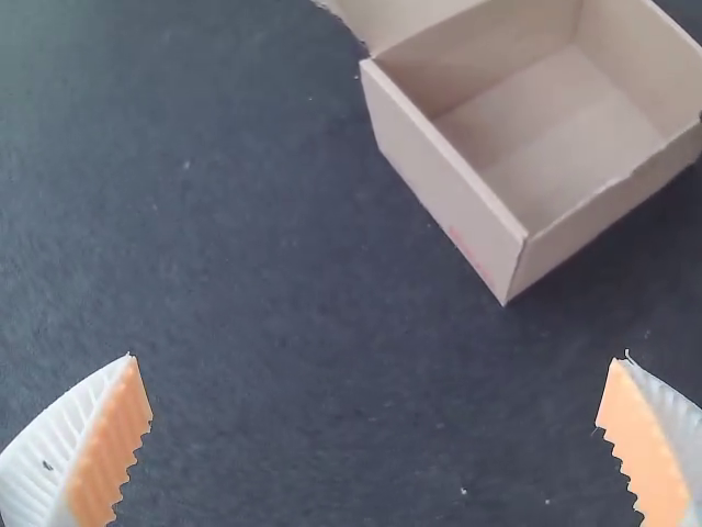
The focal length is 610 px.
Please tell me the depth of the point at column 487, row 168 as seen from the camera. Measure in millimeters. A rough figure will do.
The distance between the lens and the point at column 487, row 168 is 358 millimeters.

Find the distance between the box at column 483, row 235 and the camera. Measure in millimeters. A rough figure will do.
Along the camera's viewing axis, the box at column 483, row 235 is 288 millimeters out.

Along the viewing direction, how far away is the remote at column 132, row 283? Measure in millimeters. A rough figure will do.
I can't find the remote in this picture.

The point at column 258, row 32 — depth? Measure in millimeters. A rough figure will do.
In this image, the depth of the point at column 258, row 32 is roughly 421 millimeters.

